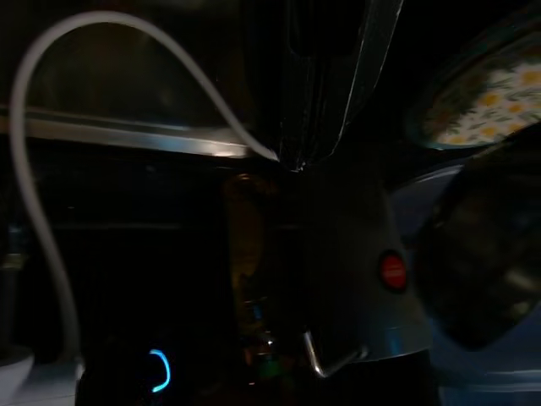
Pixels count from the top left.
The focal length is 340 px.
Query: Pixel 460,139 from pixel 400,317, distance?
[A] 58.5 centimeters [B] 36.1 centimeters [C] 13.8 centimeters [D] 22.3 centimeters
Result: [D] 22.3 centimeters
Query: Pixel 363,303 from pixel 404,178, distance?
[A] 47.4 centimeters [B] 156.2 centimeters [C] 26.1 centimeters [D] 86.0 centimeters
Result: [C] 26.1 centimeters
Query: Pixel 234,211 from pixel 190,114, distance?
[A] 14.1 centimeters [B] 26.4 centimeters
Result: [A] 14.1 centimeters
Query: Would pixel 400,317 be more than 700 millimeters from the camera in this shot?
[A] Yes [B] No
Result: [B] No
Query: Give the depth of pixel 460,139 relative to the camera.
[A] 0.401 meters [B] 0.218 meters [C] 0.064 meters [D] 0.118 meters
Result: [A] 0.401 meters
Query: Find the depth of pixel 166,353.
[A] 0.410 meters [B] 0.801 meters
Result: [A] 0.410 meters
